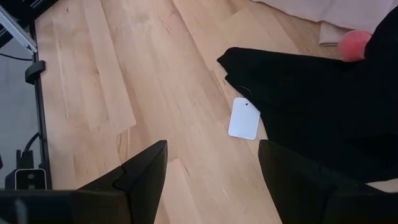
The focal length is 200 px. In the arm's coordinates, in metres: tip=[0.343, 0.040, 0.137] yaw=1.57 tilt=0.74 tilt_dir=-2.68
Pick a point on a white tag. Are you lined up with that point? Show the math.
White tag: pixel (244, 118)
Going straight down, the gripper lands at: (253, 163)
Error right in the image ≈ -0.007 m
Error up in the image ≈ 0.056 m
Image right, in the arm's axes = (cos(yaw), sin(yaw)) = (cos(1.57), sin(1.57)) = (0.001, 1.000)
Image up, in the arm's axes = (-sin(yaw), cos(yaw)) = (-1.000, 0.001)
Move = error right × image right + error up × image up = -0.007 × (0.001, 1.000) + 0.056 × (-1.000, 0.001) = (-0.056, -0.007) m
Goal = tip + move = (0.343, 0.040) + (-0.056, -0.007) = (0.287, 0.033) m
Length of the move = √((-0.056)² + (-0.007)²) = 0.056 m
Lined up (within 0.02 m)? 0.056 ≥ 0.02, so no
